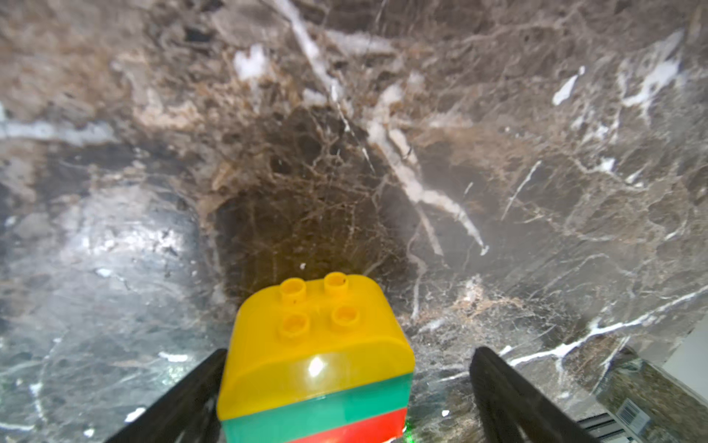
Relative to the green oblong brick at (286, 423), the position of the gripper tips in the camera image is higher.
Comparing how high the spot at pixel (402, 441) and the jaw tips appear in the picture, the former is lower.
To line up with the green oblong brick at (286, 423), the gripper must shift left.
